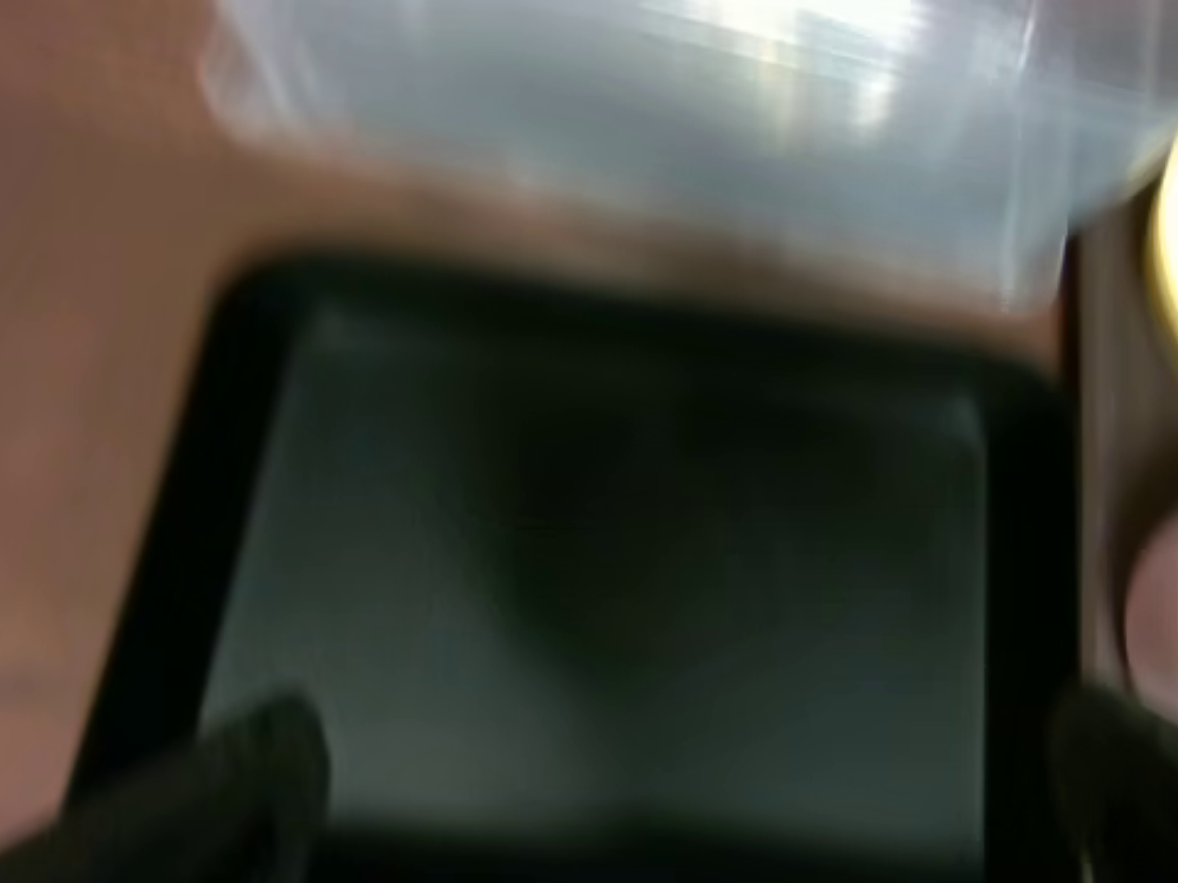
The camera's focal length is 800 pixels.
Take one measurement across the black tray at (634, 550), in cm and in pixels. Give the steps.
Actual size ≈ 27.5 cm
Opposite edges: (149, 535), (1076, 674)
Size in the image = sqrt((1076 - 149)^2 + (674 - 535)^2) = 937 px
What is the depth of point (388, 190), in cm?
29.2
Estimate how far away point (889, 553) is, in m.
0.28
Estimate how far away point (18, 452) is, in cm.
25.5
